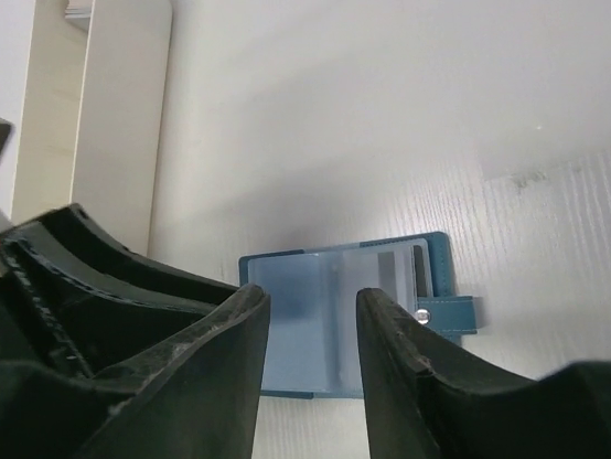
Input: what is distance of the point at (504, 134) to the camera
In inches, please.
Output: 9.7
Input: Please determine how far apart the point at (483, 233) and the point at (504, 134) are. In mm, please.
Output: 58
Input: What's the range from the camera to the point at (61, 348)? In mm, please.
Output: 183
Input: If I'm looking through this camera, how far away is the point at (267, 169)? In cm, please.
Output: 33.7
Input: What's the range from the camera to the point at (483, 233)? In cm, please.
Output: 24.7
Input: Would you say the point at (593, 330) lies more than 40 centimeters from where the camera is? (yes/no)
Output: no
